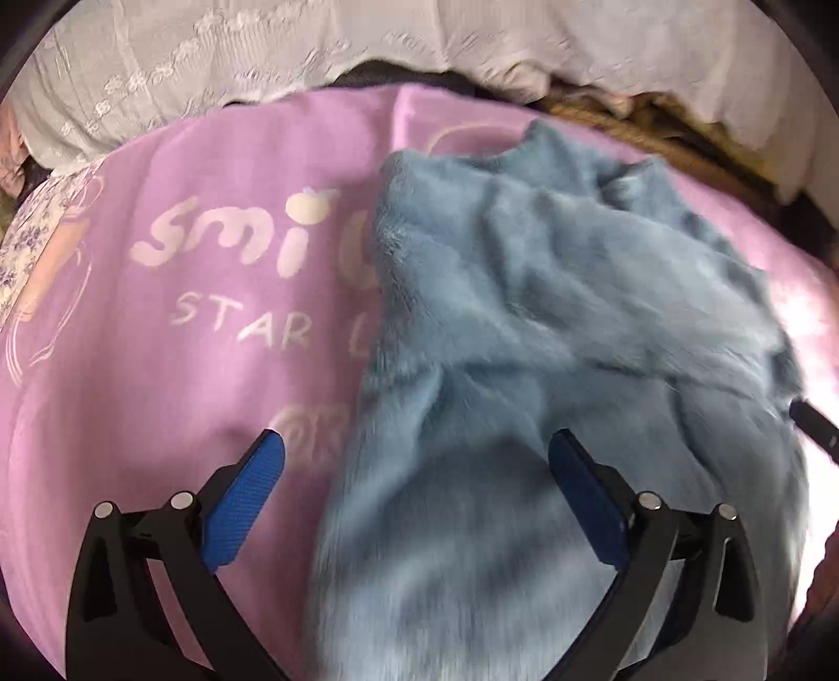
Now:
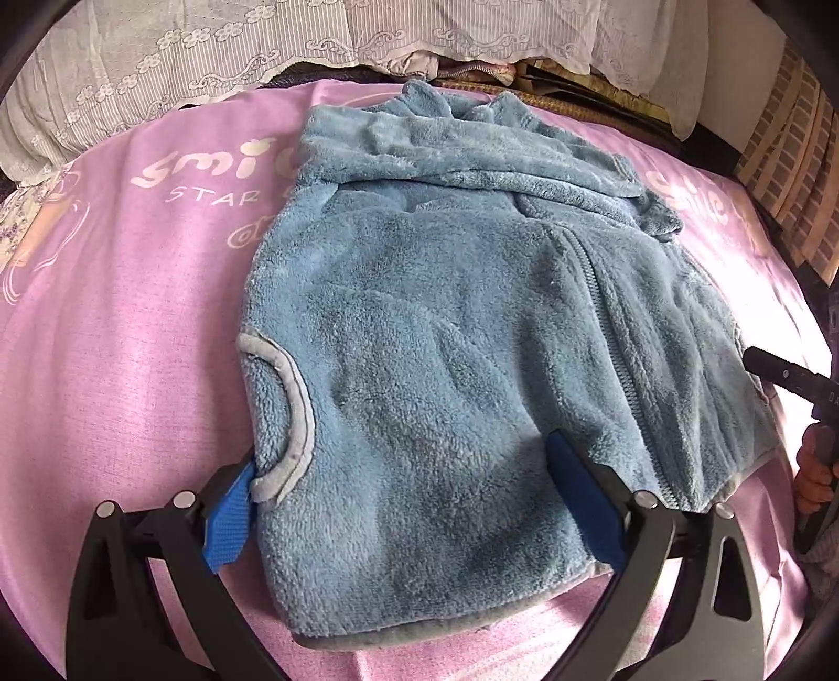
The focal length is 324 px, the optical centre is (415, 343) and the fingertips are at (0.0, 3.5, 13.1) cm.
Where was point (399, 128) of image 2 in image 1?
[532, 220]
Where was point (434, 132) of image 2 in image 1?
[581, 238]
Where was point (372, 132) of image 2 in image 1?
[493, 227]
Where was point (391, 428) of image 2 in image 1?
out of view
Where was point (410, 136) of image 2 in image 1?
[551, 244]
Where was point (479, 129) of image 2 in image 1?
[639, 239]
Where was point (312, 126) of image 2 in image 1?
[398, 200]
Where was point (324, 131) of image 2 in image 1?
[418, 215]
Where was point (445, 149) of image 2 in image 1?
[605, 292]
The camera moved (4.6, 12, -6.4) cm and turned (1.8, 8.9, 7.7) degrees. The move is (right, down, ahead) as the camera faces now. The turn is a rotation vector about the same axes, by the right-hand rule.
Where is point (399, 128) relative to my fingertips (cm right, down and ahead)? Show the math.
In image 1: (532, 220)
Lens distortion: too large to triangulate
Depth by eye ~ 24.1 cm
Right of the camera ~ -1.5 cm
Down from the camera ~ -19.1 cm
Offset = (right, down, depth) - fingertips = (-1.5, -19.1, 24.1) - (0.0, 3.5, 13.1) = (-1.5, -22.6, 11.0) cm
Is that point where the fingertips would close? no
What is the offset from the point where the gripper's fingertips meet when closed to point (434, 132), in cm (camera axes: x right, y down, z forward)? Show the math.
In image 1: (581, 238)
Lens distortion: too large to triangulate
Depth by eye ~ 24.0 cm
Right of the camera ~ 1.7 cm
Down from the camera ~ -18.5 cm
Offset = (right, down, depth) - fingertips = (1.7, -18.5, 24.0) - (0.0, 3.5, 13.1) = (1.7, -22.0, 10.9) cm
Is that point where the fingertips would close? no
